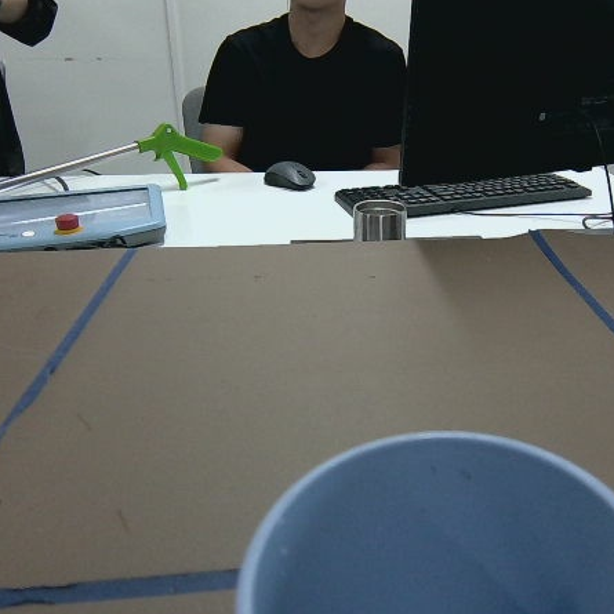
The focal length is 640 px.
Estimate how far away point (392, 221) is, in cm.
67.4
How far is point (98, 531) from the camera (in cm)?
29.2
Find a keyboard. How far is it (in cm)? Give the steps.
Pixel: (531, 188)
Endpoints: (340, 205), (584, 186)
Apparent span = √((584 − 340)² + (205 − 186)²) = 245 px
Real span ≈ 45.1 cm
Distance = focal length × real span ÷ apparent span = 640 × 45.1 ÷ 245 = 117.8 cm
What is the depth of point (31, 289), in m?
0.53
